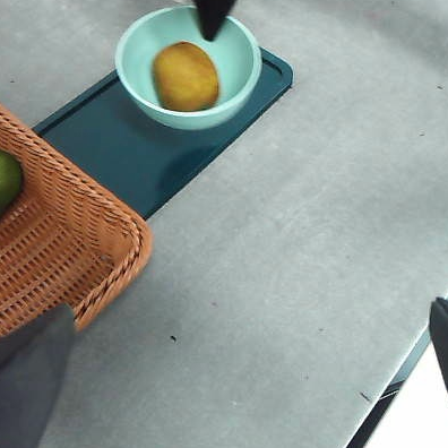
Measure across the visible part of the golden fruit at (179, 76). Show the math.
True span ~ 6.3 cm
Edges: (153, 76), (217, 76)
Span in the image = 217 - 153 = 64 px
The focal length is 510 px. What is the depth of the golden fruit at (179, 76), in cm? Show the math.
Distance = focal length * true span / span in the image = 510 * 6.3 / 64 = 50.2 cm
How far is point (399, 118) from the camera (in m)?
0.553
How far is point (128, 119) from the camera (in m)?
0.545
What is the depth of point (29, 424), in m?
0.103
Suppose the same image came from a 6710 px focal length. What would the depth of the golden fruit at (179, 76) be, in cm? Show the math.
Distance = focal length * true span / span in the image = 6710 * 6.3 / 64 = 660.5 cm
